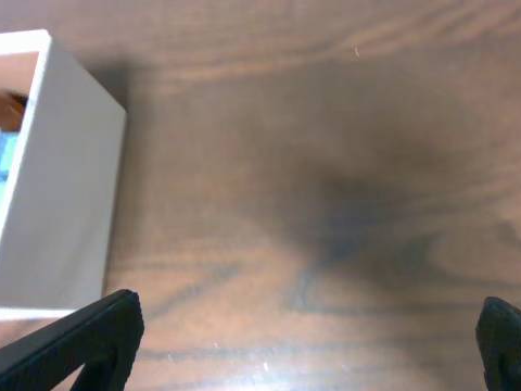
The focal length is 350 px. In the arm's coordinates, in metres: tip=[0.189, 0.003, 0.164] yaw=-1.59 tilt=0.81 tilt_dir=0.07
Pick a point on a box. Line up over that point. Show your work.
Box: pixel (42, 273)
Where the gripper would land: (326, 329)
Offset right in the picture ≈ -0.175 m
Offset up in the picture ≈ 0.031 m
Picture right, in the arm's axes = (cos(yaw), sin(yaw)) = (cos(-1.59), sin(-1.59)) = (-0.019, -1.000)
Picture up, in the arm's axes = (-sin(yaw), cos(yaw)) = (1.000, -0.019)
Move = offset right × picture right + offset up × picture up = -0.175 × (-0.019, -1.000) + 0.031 × (1.000, -0.019) = (0.034, 0.174) m
Goal = tip + move = (0.189, 0.003) + (0.034, 0.174) = (0.223, 0.177) m
Length of the move = √(0.034² + 0.174²) = 0.177 m
Already lined up (within 0.02 m)? 0.177 ≥ 0.02, so no
